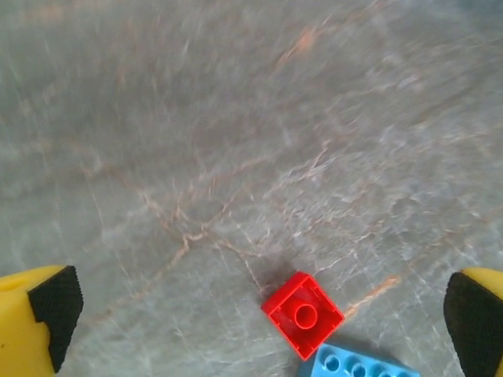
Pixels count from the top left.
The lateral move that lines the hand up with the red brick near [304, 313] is 2.2 centimetres right.
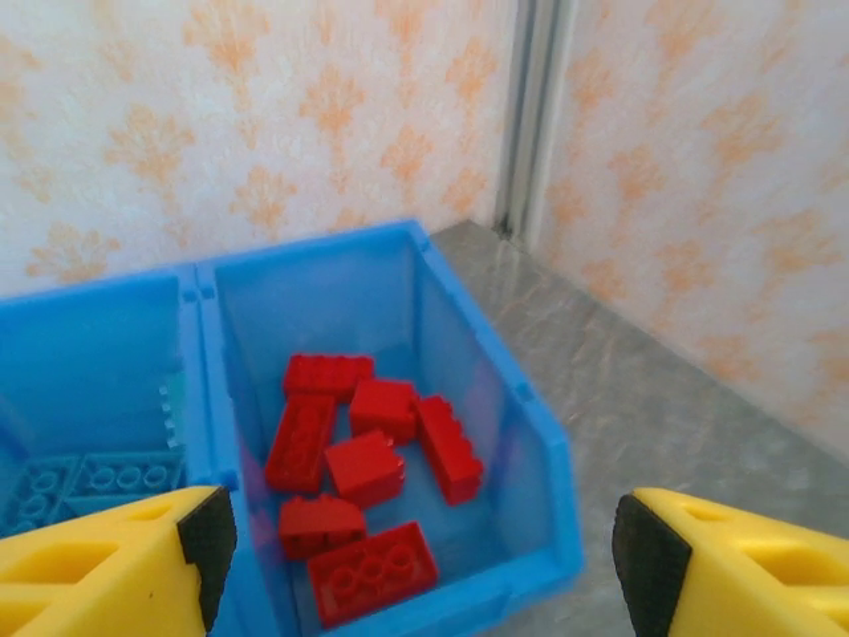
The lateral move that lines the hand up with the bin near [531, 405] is 5.1 centimetres right.
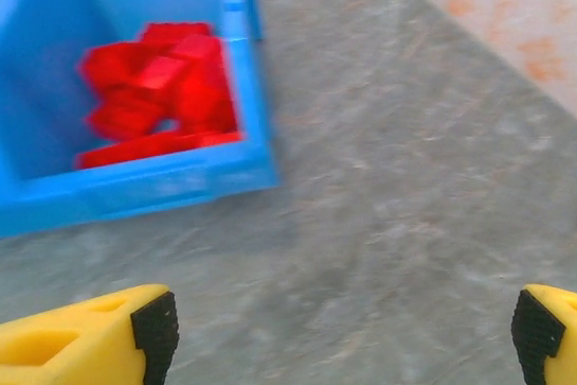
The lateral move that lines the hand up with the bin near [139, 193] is 12.2 centimetres left.
